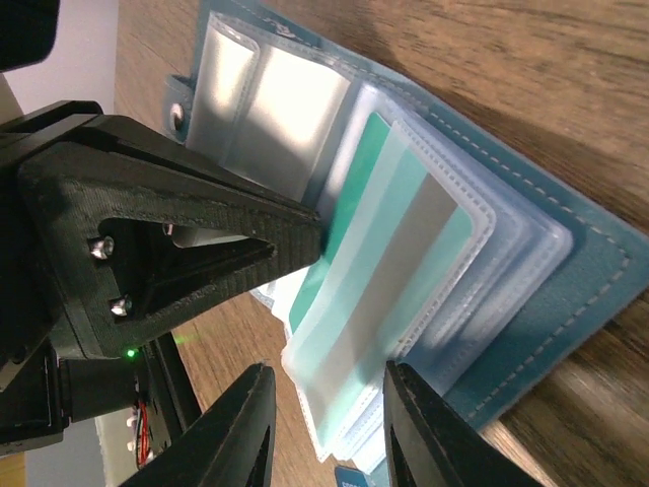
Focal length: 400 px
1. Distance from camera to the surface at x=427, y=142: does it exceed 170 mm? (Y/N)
N
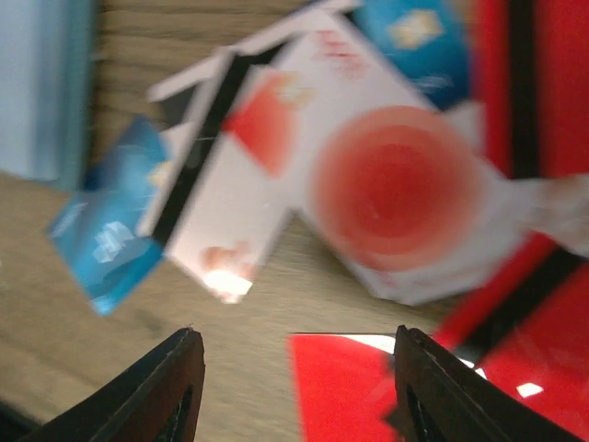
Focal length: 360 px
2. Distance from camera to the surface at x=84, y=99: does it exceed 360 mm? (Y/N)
N
